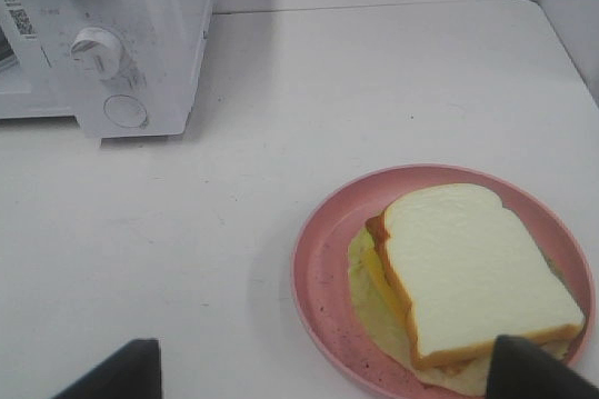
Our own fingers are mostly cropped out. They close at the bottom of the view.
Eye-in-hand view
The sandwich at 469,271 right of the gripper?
yes
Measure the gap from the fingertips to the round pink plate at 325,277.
approx 12 in
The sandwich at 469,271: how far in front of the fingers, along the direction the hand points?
Looks like 9 in.
